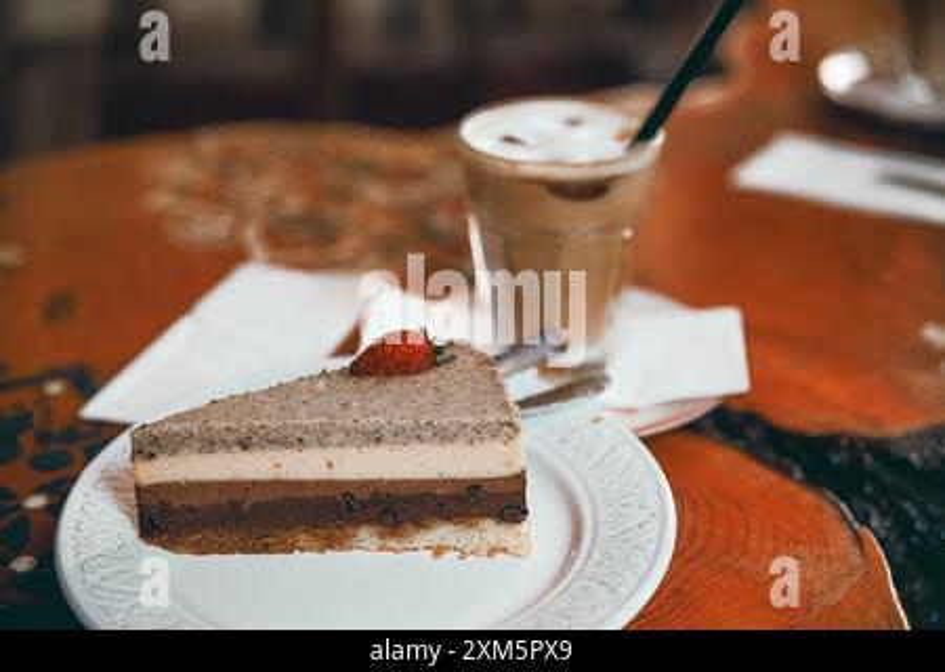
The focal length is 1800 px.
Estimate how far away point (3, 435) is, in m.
0.63
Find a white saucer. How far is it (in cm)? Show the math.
Pixel: (410, 589)
Edges: (61, 580), (675, 534)
Span in the image = sqrt((675 - 61)**2 + (580 - 534)**2) = 616 px
Real span ~ 18.7 cm
Distance from the camera = focal length * real span / span in the image = 1800 * 18.7 / 616 = 54.6 cm
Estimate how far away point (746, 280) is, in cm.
74.6
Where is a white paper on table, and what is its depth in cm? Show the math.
Pixel: (234, 339)
Edges: (80, 412), (360, 278)
Span in the image = sqrt((360 - 80)**2 + (412 - 278)**2) = 310 px
Real span ~ 11.9 cm
Distance from the camera = focal length * real span / span in the image = 1800 * 11.9 / 310 = 69.1 cm
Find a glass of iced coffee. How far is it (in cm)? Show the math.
Pixel: (557, 206)
Edges: (542, 99), (589, 353)
Span in the image = sqrt((589 - 542)**2 + (353 - 99)**2) = 258 px
Real span ~ 9.9 cm
Distance from the camera = focal length * real span / span in the image = 1800 * 9.9 / 258 = 69.1 cm
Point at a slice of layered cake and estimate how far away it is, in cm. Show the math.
Pixel: (345, 463)
Edges: (135, 484), (517, 442)
Span in the image = sqrt((517 - 135)**2 + (484 - 442)**2) = 384 px
Real span ~ 12.4 cm
Distance from the camera = focal length * real span / span in the image = 1800 * 12.4 / 384 = 58.1 cm
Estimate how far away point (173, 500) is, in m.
0.57
